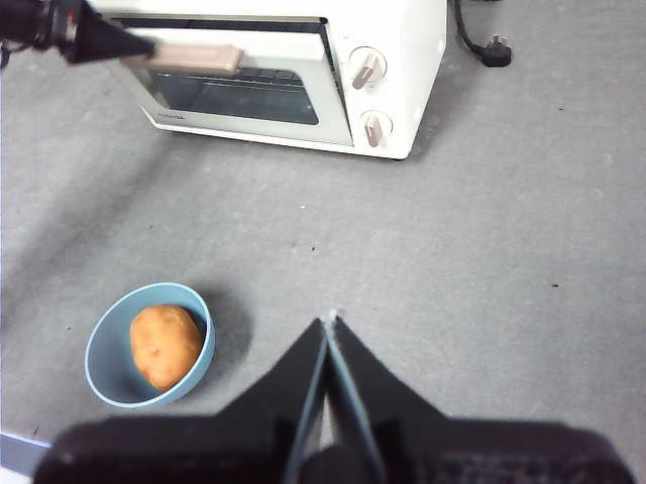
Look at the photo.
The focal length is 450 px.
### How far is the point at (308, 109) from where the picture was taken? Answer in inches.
About 20.1 in.

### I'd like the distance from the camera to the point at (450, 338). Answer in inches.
Estimated at 16.9 in.

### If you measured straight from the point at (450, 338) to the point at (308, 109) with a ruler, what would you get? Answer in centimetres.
About 28.9 cm apart.

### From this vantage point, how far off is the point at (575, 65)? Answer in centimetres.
Roughly 59.0 cm.

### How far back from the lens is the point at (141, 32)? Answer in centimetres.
The camera is 46.3 cm from the point at (141, 32).

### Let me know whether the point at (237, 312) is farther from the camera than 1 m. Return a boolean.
False

